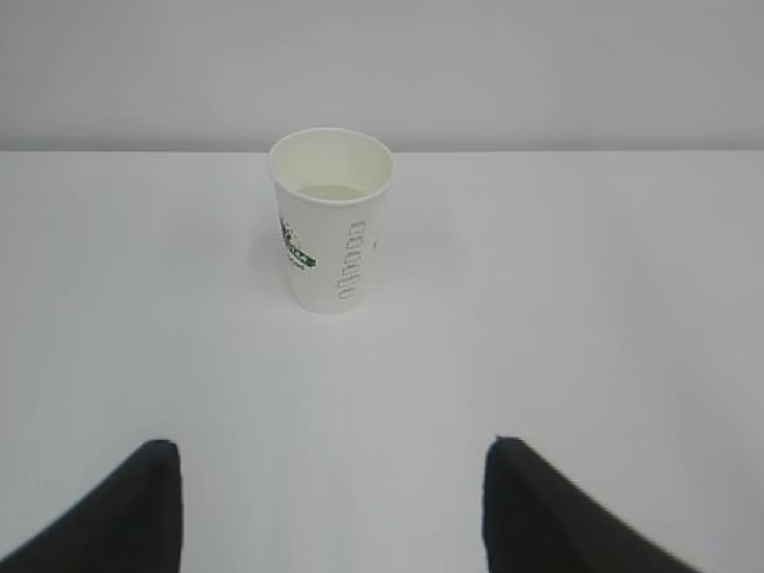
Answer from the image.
The real-world width of the cup is close to 2.7 inches.
Along its longest axis, the cup measures 5.1 inches.
Measured from the camera, the cup is 17.1 inches away.
